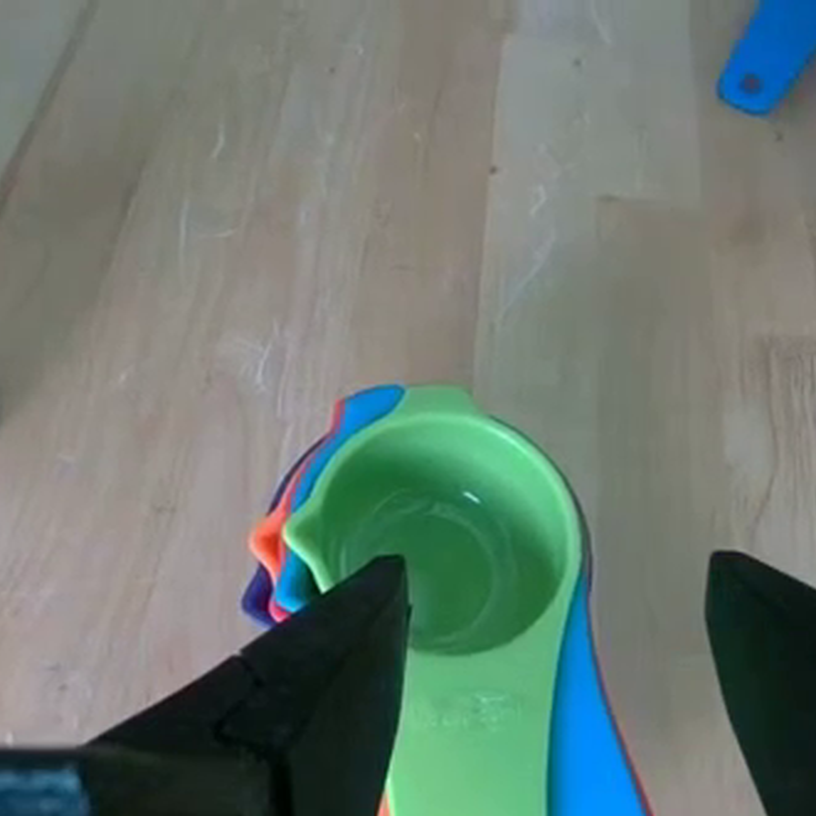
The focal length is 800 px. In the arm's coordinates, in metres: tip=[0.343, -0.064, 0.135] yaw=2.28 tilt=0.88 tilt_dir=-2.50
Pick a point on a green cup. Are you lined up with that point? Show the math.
Green cup: pixel (442, 494)
Going straight down, the gripper lands at: (498, 696)
Offset right in the image ≈ -0.012 m
Offset up in the image ≈ 0.058 m
Image right, in the arm's axes = (cos(yaw), sin(yaw)) = (cos(2.28), sin(2.28)) = (-0.651, 0.759)
Image up, in the arm's axes = (-sin(yaw), cos(yaw)) = (-0.759, -0.651)
Move = offset right × image right + offset up × image up = -0.012 × (-0.651, 0.759) + 0.058 × (-0.759, -0.651) = (-0.036, -0.047) m
Goal = tip + move = (0.343, -0.064) + (-0.036, -0.047) = (0.307, -0.111) m
Distance to move = √((-0.036)² + (-0.047)²) = 0.059 m
Lined up (within 0.02 m)? 0.059 ≥ 0.02, so no
